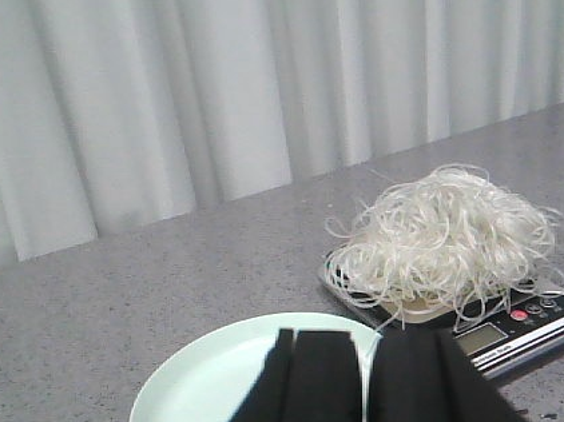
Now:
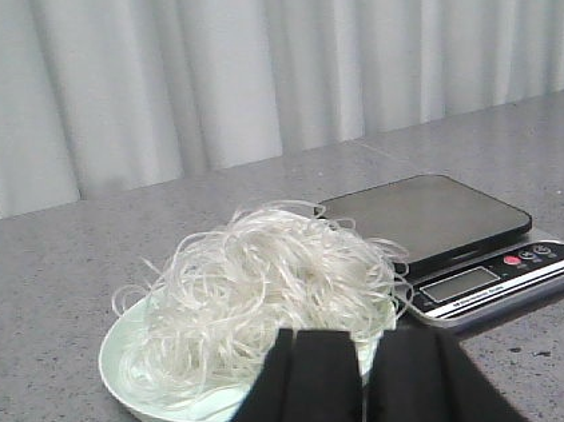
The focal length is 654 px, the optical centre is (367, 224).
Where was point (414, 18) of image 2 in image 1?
[419, 40]
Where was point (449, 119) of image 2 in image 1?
[456, 138]
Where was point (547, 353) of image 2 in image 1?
[553, 415]
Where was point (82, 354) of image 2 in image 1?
[111, 417]
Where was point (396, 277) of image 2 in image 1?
hidden
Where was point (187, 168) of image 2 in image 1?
[200, 200]
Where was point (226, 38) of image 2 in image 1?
[235, 73]
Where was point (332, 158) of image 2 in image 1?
[341, 185]
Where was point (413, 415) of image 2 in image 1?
on the gripper
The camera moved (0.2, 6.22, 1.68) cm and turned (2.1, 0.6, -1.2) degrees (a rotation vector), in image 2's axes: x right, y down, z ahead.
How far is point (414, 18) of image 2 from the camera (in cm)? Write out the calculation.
In image 1: (419, 40)
Lens distortion: small
With the camera's turn undone = (419, 40) rotated by (-2.1, -0.6, 1.2) degrees = (415, 67)
Parallax in y = 67 − 18 = 49 px
Pixels from centre = 67 − 224 = -157 px
Depth = (focal length × move down − pixels from centre × move ahead) / parallax = (654 × 6.22 − (-157) × 1.68) / 49 = (4067.88 − (-263.76)) / 49 = 4331.64 / 49 = 88.4 cm
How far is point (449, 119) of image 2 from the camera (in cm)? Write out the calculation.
In image 1: (456, 138)
Lens distortion: small
With the camera's turn undone = (456, 138) rotated by (-2.1, -0.6, 1.2) degrees = (450, 164)
Parallax in y = 164 − 119 = 45 px
Pixels from centre = 164 − 224 = -60 px
Depth = (focal length × move down − pixels from centre × move ahead) / parallax = (654 × 6.22 − (-60) × 1.68) / 45 = (4067.88 − (-100.8)) / 45 = 4168.68 / 45 = 92.6 cm
